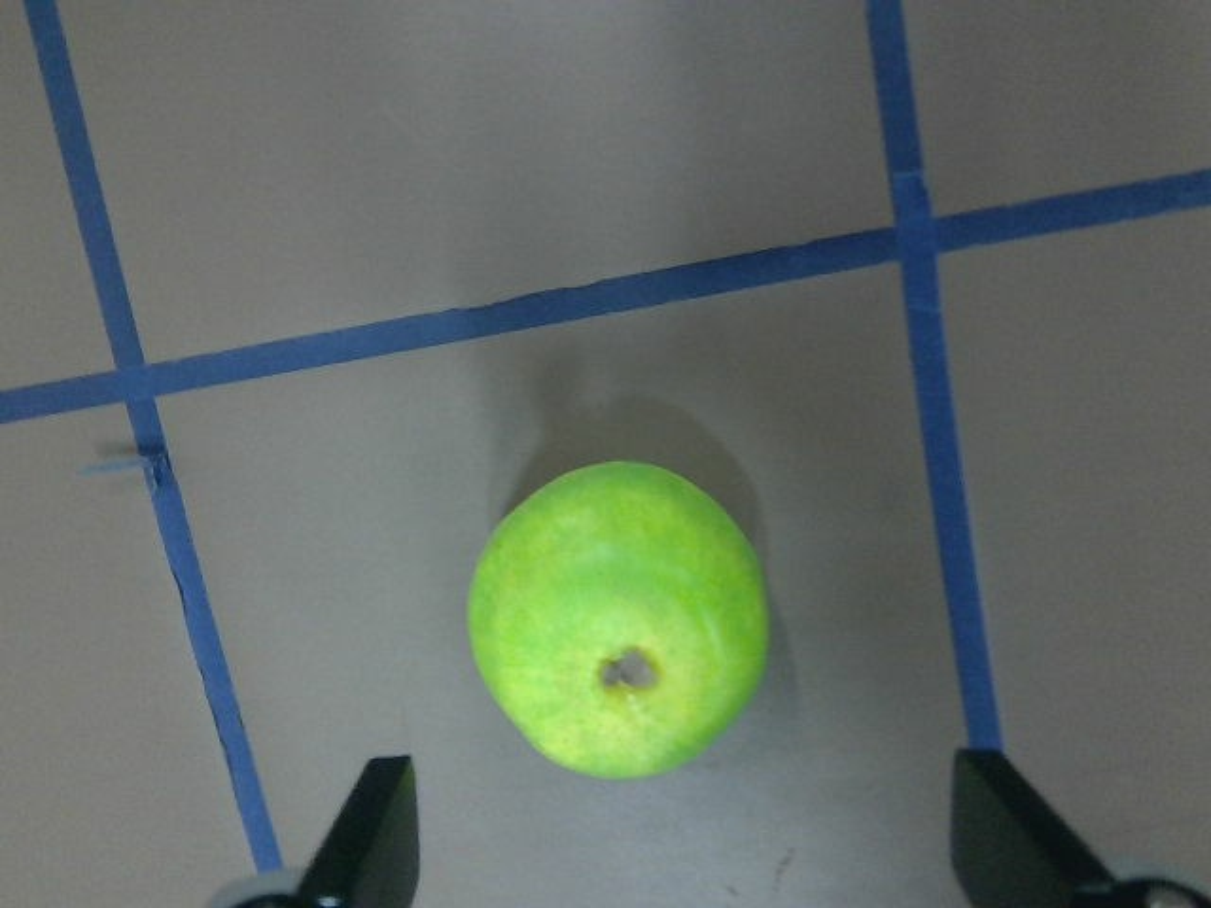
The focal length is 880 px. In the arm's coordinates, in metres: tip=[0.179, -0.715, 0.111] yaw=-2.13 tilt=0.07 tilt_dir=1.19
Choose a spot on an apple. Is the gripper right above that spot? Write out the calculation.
Apple: pixel (619, 619)
Where the gripper would land: (679, 675)
Error right in the picture ≈ -0.014 m
Error up in the picture ≈ 0.015 m
Picture right, in the arm's axes = (cos(yaw), sin(yaw)) = (cos(-2.13), sin(-2.13)) = (-0.531, -0.848)
Picture up, in the arm's axes = (-sin(yaw), cos(yaw)) = (0.848, -0.531)
Move = error right × picture right + error up × picture up = -0.014 × (-0.531, -0.848) + 0.015 × (0.848, -0.531) = (0.020, 0.004) m
New position = tip + move = (0.179, -0.715) + (0.020, 0.004) = (0.199, -0.711) m
Length of the move = √(0.020² + 0.004²) = 0.02040 m
Lined up (within 0.02 m)? 0.02040 ≥ 0.02, so no
